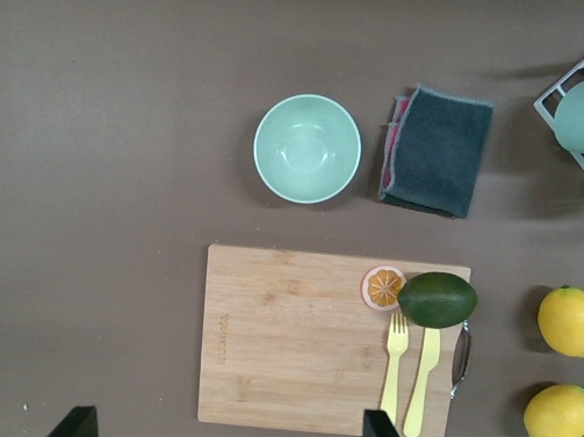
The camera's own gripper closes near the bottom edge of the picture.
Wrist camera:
### Give me the fingertip distance to the cutting board at column 308, row 340. Measure in meters.
The separation between the fingertips and the cutting board at column 308, row 340 measures 0.420 m.

